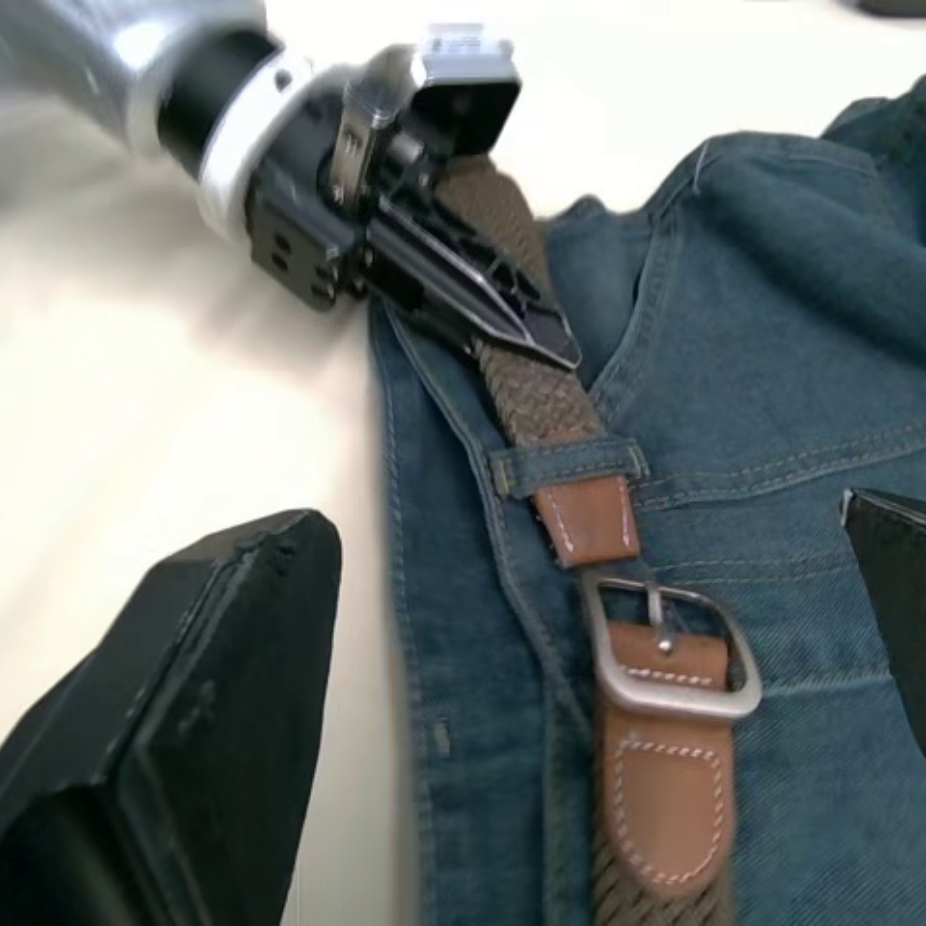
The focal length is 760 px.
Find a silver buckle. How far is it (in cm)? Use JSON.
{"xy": [629, 693], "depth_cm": 17.0}
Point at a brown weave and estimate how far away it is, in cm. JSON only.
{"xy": [544, 406], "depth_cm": 22.3}
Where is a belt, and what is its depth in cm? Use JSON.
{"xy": [678, 685], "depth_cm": 17.5}
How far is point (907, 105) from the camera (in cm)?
32.3
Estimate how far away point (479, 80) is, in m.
0.231
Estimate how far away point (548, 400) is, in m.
0.224
